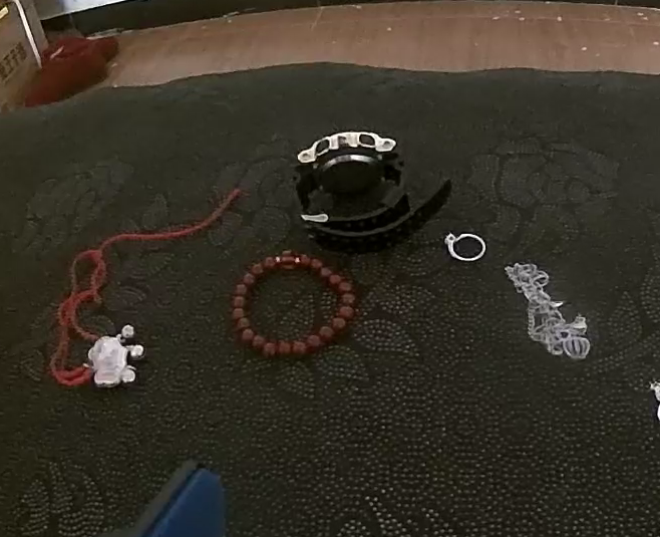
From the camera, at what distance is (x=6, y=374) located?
0.325 metres

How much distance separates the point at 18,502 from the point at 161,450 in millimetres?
88

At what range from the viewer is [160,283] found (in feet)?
1.143

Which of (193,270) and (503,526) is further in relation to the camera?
(193,270)

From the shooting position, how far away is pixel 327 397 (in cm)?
27.8

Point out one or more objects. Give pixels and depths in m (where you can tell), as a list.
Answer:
- black watch (360, 198): 0.331 m
- red bead bracelet (295, 304)
- small ring (465, 245)
- silver chain (548, 310)
- silver pendant (110, 358): 0.312 m

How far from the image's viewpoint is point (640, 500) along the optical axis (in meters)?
0.214

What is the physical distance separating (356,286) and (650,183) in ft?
0.621

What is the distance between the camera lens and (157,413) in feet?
0.951

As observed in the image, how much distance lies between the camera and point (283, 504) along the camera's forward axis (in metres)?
0.247

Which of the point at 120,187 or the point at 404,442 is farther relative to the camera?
the point at 120,187

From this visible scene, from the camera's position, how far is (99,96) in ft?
1.704

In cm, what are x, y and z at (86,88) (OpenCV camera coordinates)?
(-67.1, -46.9, 150.8)

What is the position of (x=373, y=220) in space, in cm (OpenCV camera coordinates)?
(2.3, -2.5, 32.4)

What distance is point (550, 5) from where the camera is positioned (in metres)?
1.414

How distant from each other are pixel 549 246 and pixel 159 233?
23.4 centimetres

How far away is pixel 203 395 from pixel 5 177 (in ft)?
1.021

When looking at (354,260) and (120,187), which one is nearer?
(354,260)
